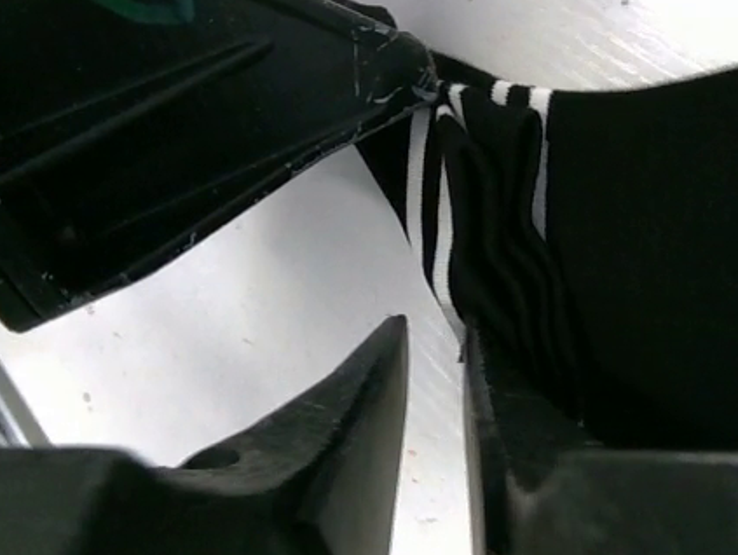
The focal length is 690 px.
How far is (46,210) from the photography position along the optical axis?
112 millimetres

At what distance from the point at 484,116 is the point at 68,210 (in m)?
0.077

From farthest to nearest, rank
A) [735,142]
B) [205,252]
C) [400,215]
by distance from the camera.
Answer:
[205,252] → [400,215] → [735,142]

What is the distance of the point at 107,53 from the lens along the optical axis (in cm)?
11.1

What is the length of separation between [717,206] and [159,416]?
0.683 ft

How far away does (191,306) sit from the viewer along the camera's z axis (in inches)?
9.22

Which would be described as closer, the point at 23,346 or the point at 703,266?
the point at 703,266

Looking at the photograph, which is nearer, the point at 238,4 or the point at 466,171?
the point at 238,4

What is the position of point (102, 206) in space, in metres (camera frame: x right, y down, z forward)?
(-0.044, -0.012, 0.121)

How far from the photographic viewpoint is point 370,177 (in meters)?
0.171

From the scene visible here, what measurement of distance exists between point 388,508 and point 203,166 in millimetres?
67

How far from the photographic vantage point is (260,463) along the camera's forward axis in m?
0.077

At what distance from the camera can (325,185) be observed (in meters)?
0.182

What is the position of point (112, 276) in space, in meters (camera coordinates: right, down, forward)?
(-0.042, 0.000, 0.119)

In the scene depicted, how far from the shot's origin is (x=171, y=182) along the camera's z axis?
0.124m

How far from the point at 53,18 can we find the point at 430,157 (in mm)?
72

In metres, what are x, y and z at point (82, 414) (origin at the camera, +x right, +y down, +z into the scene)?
(-0.116, 0.056, 0.300)

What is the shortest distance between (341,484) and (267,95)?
7.6 cm

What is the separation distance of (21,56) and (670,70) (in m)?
0.106

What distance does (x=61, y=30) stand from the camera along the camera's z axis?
108mm

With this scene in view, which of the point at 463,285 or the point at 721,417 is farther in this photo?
the point at 463,285

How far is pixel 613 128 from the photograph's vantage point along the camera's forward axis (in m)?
0.124

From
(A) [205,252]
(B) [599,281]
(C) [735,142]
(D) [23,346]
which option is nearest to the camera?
(C) [735,142]
